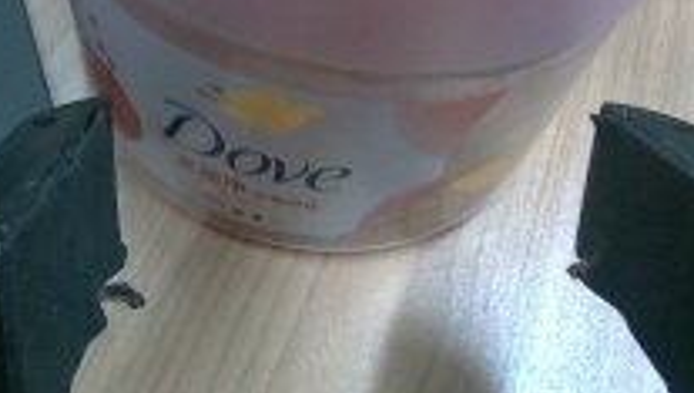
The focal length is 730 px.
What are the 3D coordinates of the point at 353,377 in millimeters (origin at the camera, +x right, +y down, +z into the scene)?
(1, 28, 117)

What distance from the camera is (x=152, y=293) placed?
0.118 meters

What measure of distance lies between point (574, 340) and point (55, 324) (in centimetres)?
8.7

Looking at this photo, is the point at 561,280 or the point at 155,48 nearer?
the point at 155,48

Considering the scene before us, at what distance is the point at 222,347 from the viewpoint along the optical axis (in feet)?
0.379

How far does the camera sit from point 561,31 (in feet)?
0.286

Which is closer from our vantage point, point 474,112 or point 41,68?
point 474,112

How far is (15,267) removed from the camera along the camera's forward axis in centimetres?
6.4

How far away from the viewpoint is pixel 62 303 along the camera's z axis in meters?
0.076

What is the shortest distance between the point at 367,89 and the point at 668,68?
0.102 m

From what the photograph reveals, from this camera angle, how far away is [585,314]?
0.130m

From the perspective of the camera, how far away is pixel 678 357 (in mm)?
85

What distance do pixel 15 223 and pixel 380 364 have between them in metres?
0.069

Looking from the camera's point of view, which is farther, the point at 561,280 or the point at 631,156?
the point at 561,280

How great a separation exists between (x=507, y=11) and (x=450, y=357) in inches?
2.45

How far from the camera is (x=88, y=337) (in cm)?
8.4

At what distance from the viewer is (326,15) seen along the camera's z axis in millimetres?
79

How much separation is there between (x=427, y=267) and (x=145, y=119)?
54 mm

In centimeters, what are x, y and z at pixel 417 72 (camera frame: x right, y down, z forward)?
(0.8, -1.5, 8.6)

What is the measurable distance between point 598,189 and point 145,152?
69mm

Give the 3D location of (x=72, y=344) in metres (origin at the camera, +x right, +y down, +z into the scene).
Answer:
(-0.030, 0.016, 0.079)
